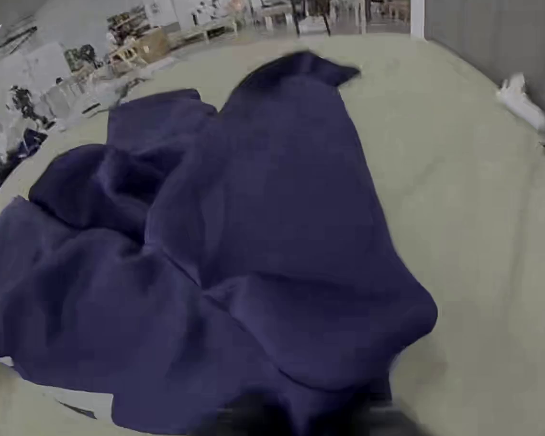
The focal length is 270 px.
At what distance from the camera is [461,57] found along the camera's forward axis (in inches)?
19.60

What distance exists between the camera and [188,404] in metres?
0.110

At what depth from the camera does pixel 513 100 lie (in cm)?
27.7

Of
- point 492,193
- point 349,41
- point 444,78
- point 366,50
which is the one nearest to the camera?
point 492,193

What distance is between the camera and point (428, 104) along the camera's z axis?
0.311 meters

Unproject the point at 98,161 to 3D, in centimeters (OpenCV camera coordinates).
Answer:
(-16.1, -5.9, 22.3)

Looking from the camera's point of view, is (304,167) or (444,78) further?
(444,78)

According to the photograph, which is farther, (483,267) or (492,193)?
(492,193)

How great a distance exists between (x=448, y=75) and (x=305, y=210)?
0.461 m

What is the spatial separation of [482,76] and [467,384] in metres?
0.592

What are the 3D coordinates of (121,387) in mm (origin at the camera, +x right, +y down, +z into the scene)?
(-89, 89, 118)

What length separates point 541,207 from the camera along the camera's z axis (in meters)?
0.163

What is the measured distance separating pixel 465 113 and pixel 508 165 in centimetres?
12.0

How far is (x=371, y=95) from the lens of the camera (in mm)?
346

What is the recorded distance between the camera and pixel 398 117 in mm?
290

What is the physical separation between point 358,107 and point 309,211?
0.705 ft

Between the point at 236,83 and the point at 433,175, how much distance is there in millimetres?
406

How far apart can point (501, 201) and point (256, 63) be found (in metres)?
0.584

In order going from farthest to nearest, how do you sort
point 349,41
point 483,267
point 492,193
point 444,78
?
point 349,41
point 444,78
point 492,193
point 483,267

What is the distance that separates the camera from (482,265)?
5.65 inches

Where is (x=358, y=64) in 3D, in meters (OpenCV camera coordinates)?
(0.152, -0.304, 0.465)

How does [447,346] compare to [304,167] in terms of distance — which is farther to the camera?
[304,167]

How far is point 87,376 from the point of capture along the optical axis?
0.408 feet
